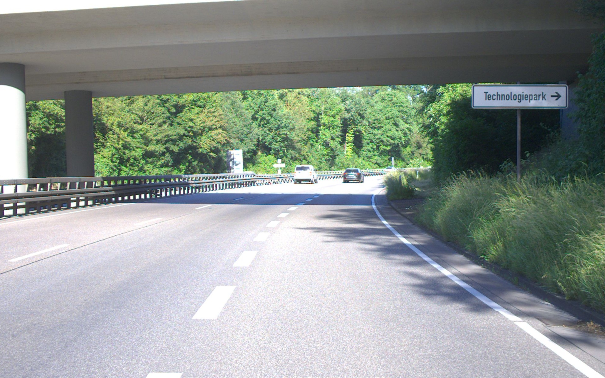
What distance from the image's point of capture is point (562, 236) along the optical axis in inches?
524

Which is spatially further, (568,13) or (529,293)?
(568,13)

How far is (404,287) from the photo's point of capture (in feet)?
46.9

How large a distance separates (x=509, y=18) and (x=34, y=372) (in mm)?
26737

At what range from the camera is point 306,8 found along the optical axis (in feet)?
107

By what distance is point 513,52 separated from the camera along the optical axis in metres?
36.9

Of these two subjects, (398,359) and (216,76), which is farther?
(216,76)

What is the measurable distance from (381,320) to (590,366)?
2910mm

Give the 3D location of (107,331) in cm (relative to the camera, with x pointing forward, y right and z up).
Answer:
(1029, -184, -139)

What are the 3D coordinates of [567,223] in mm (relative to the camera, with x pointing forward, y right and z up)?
(14217, 3510, -505)

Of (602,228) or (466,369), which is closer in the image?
(466,369)

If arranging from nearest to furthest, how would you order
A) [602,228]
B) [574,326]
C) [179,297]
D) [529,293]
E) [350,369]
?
1. [350,369]
2. [574,326]
3. [602,228]
4. [179,297]
5. [529,293]

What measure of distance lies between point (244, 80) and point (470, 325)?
1381 inches

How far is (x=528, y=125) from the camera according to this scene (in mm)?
49474

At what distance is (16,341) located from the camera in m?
9.58

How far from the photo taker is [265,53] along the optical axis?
3642cm

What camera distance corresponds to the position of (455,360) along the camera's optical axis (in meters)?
8.92

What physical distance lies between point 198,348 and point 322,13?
24.7 m

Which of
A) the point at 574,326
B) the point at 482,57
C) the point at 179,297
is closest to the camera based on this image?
the point at 574,326

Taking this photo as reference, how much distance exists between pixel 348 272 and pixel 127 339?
6680mm

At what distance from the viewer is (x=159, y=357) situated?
8.78 m

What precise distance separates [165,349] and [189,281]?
5582 mm

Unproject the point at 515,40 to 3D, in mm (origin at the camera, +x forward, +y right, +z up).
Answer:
(34589, 6881, 4614)
